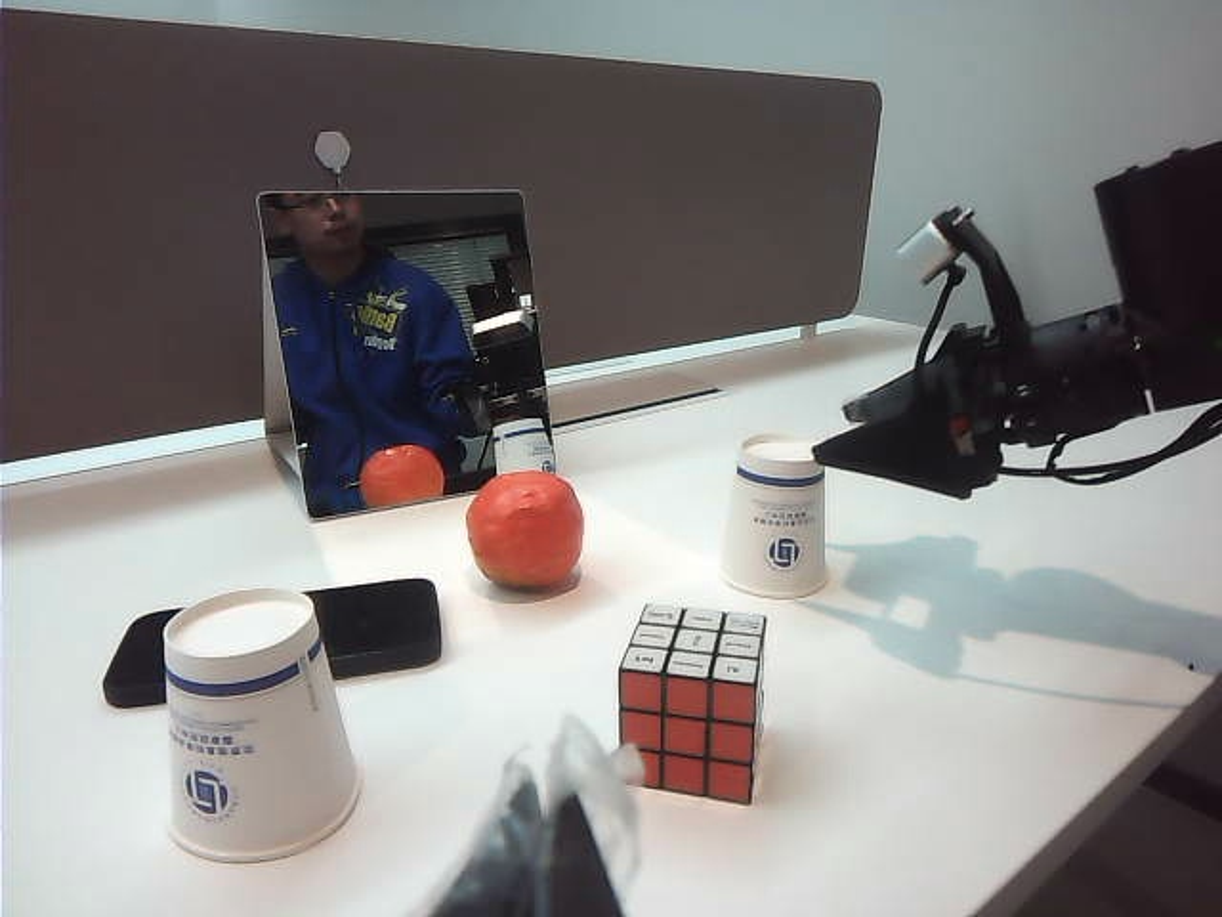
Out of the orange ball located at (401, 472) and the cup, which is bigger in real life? The cup.
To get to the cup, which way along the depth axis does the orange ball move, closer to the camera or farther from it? Closer.
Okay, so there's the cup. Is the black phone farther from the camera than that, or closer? Farther.
